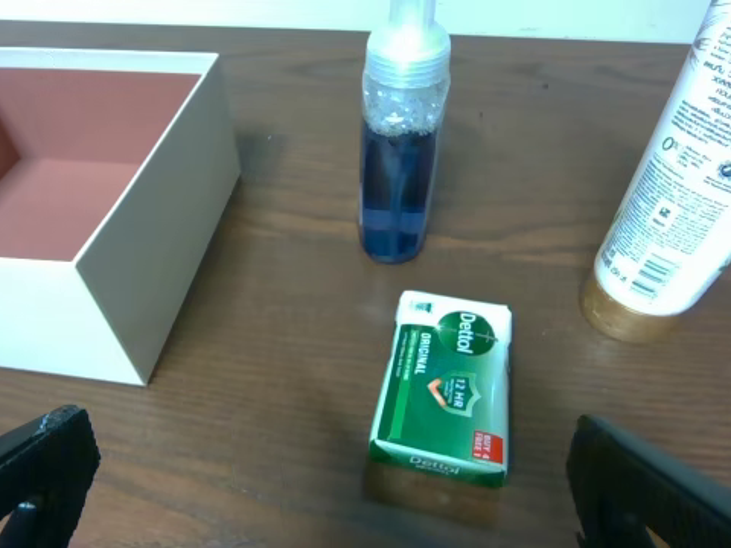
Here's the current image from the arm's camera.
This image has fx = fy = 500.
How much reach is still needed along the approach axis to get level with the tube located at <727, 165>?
Approx. 11.5 cm.

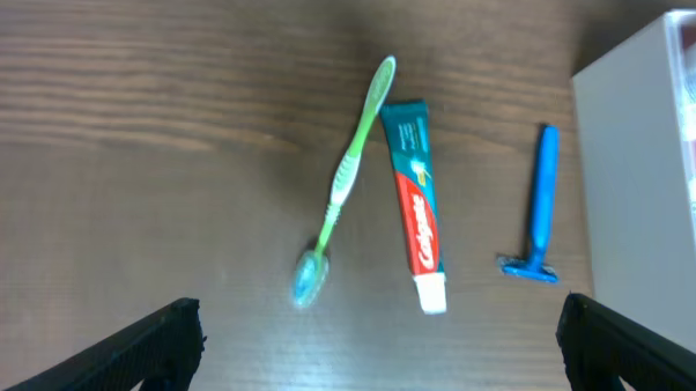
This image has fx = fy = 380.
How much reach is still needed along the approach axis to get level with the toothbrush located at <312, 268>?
Approx. 12.1 cm.

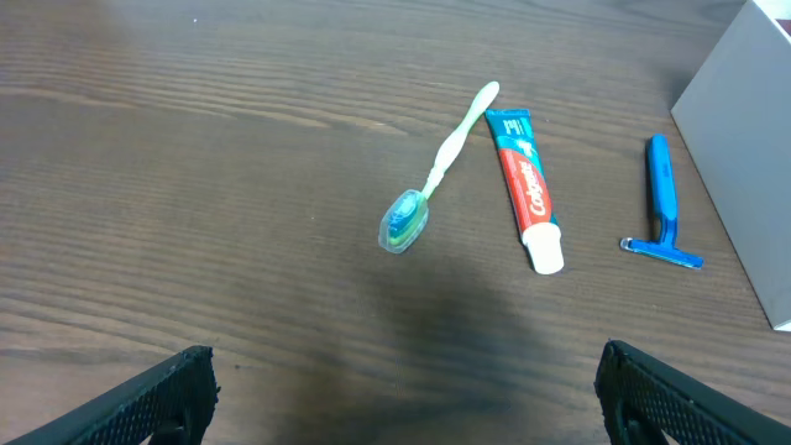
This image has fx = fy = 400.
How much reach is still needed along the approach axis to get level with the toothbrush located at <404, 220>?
Approx. 14.0 cm.

